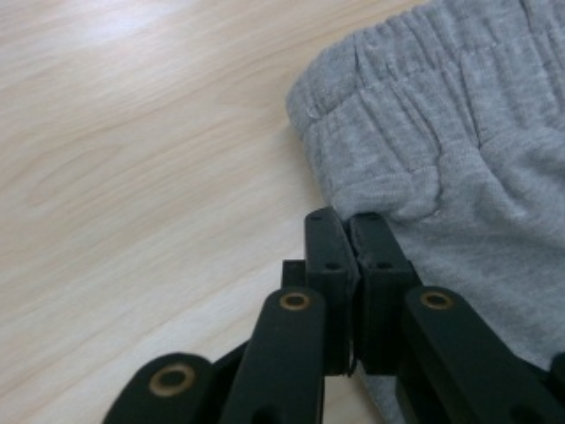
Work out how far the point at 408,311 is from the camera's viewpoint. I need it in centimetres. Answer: Depth: 6.6 centimetres.
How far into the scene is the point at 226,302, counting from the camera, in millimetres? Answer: It's about 125 millimetres away.
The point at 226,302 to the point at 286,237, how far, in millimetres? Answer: Estimated: 29 millimetres.
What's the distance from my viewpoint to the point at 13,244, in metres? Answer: It's roughly 0.137 metres from the lens.
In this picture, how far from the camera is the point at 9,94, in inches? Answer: Somewhere near 6.2 inches.
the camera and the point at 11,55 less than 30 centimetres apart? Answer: yes
